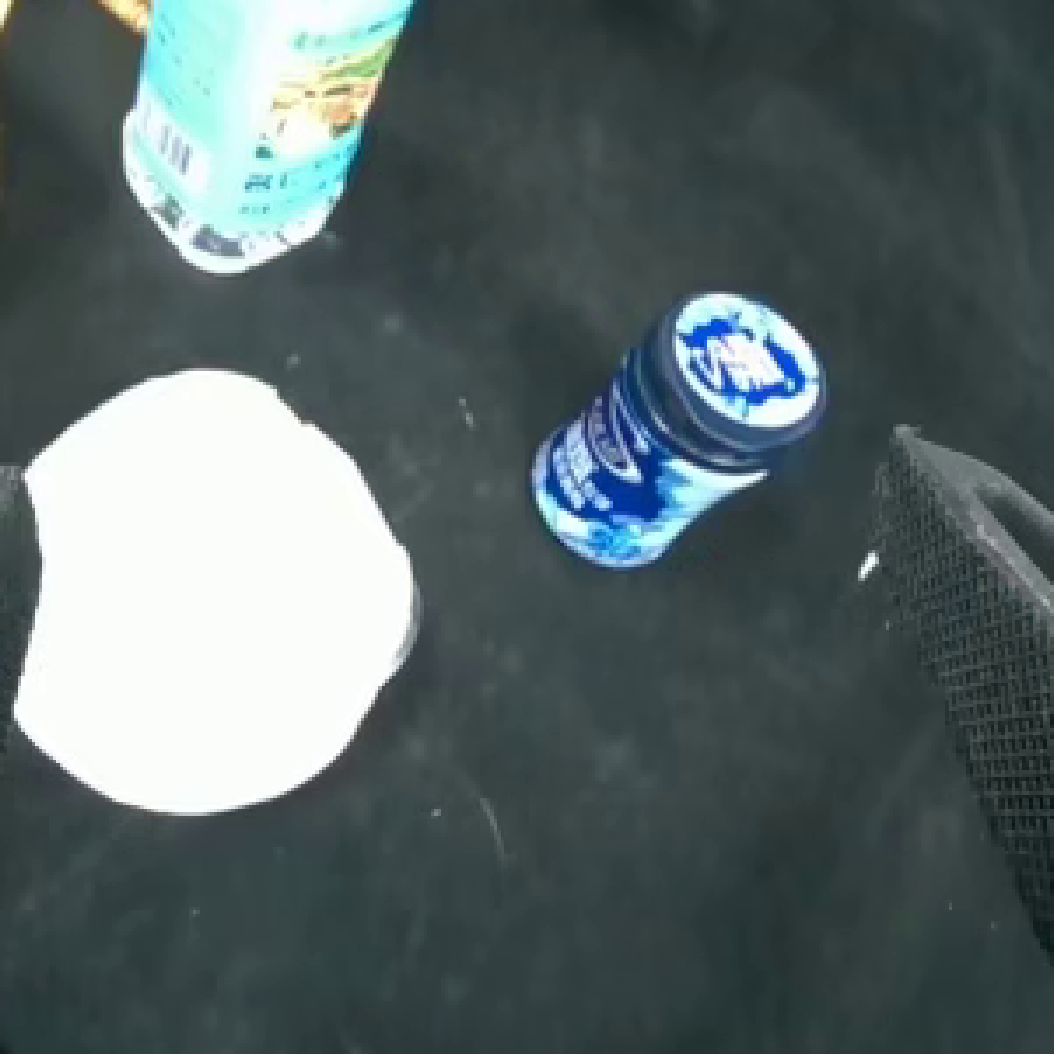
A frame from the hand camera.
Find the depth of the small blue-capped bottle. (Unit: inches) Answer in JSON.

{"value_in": 11.1}

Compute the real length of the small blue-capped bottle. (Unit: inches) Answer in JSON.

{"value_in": 3.4}

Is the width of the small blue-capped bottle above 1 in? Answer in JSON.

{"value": true}

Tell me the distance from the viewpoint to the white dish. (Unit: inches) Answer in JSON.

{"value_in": 10.7}

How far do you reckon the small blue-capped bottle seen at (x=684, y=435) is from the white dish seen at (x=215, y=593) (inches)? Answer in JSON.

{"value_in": 4.8}

